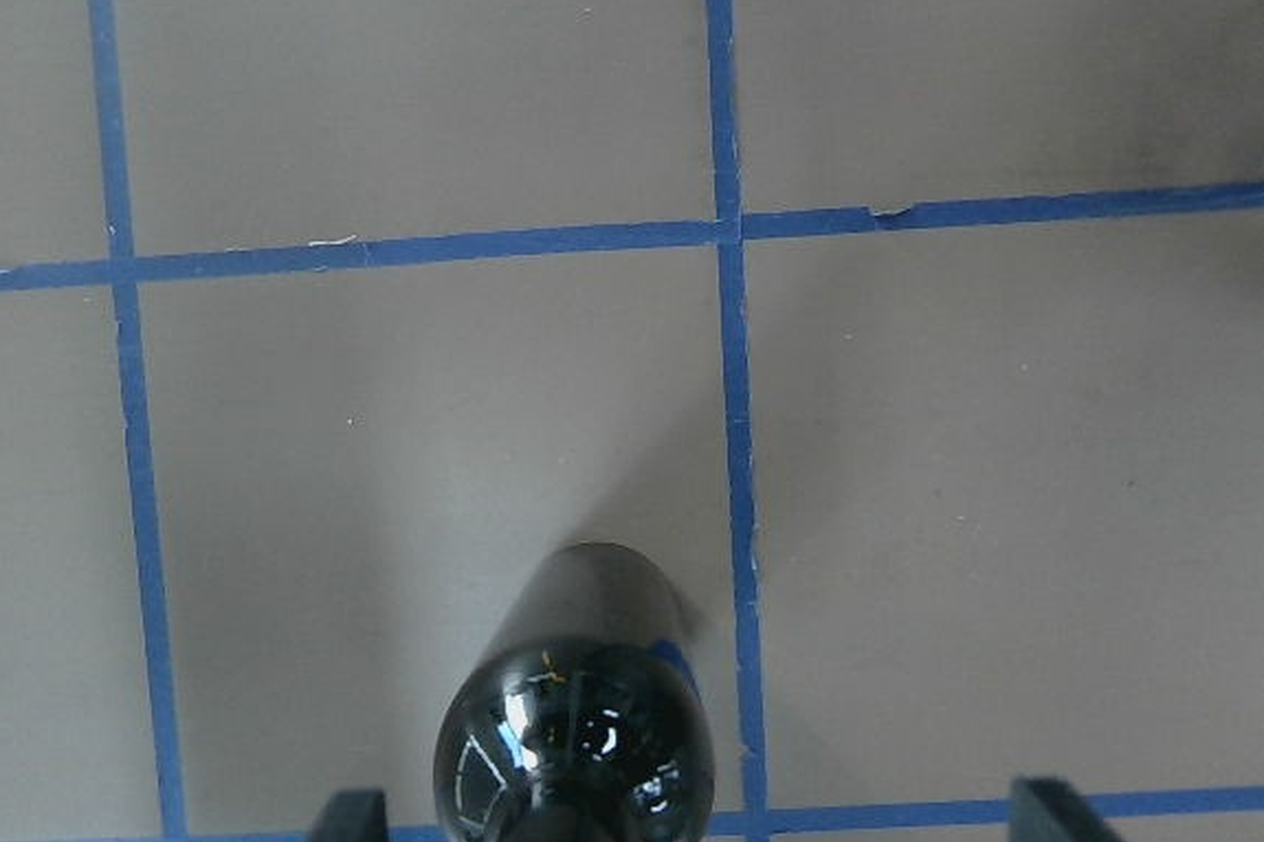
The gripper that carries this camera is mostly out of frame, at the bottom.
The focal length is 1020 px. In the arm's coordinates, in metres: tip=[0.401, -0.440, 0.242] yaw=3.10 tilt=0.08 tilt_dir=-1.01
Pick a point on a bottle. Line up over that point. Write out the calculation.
Bottle: pixel (572, 770)
Spot straight below the gripper: (678, 559)
Gap right in the picture ≈ -0.027 m
Gap up in the picture ≈ -0.021 m
Picture right, in the arm's axes = (cos(yaw), sin(yaw)) = (cos(3.10), sin(3.10)) = (-0.999, 0.042)
Picture up, in the arm's axes = (-sin(yaw), cos(yaw)) = (-0.042, -0.999)
Move = gap right * picture right + gap up * picture up = -0.027 * (-0.999, 0.042) + (-0.021) * (-0.042, -0.999) = (0.028, 0.020) m
Target = tip + move = (0.401, -0.440) + (0.028, 0.020) = (0.429, -0.420) m
Length of the move = sqrt(0.028^2 + 0.020^2) = 0.034 m
Lined up already (within 0.02 m)? 0.034 >= 0.02, so no
